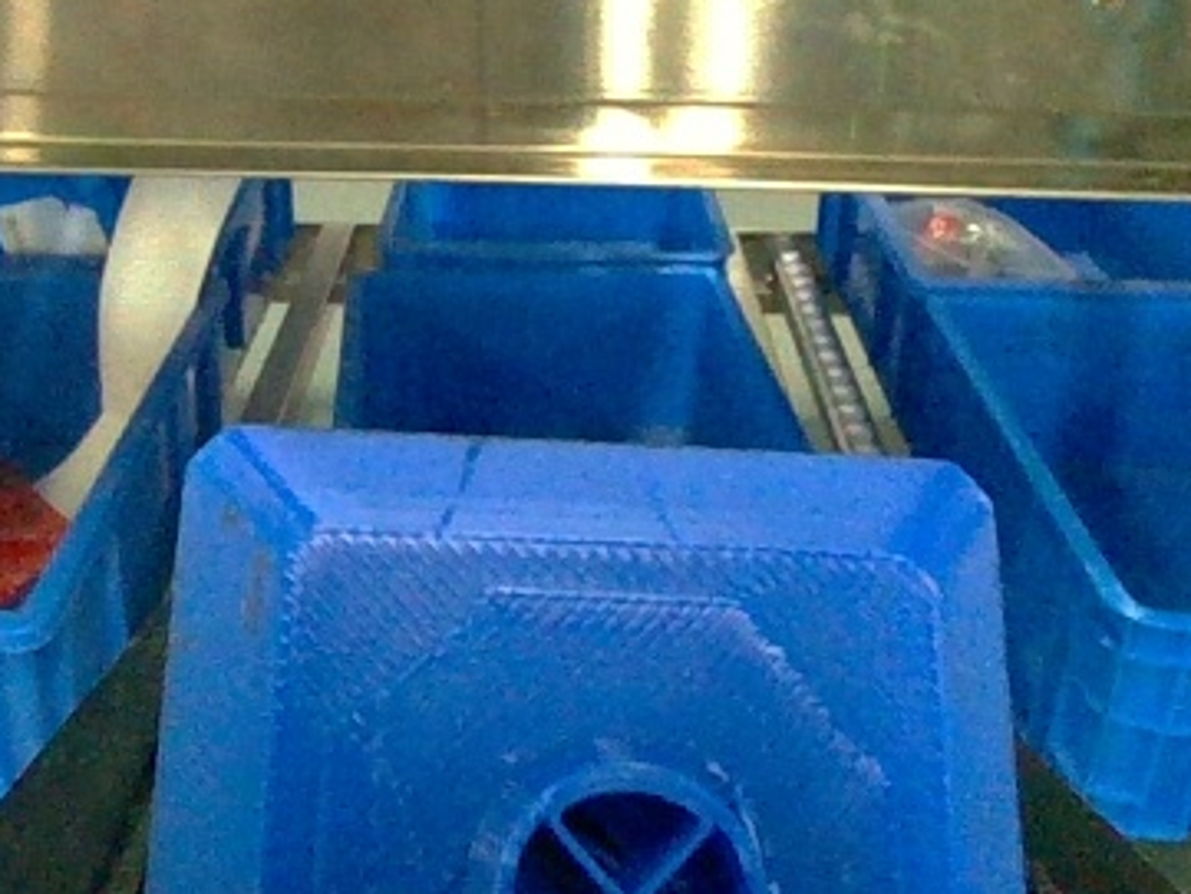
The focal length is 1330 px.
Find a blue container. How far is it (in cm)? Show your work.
Position in the image: (546, 773)
Opposite edges: (163, 750), (1007, 750)
Size in the image = 1007 − 163 = 844 px
Real size ≈ 4.2 cm
Depth = focal length × real size / size in the image = 1330 × 4.2 / 844 = 6.6 cm
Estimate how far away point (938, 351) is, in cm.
108.5
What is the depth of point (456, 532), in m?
0.064
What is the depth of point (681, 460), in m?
0.071
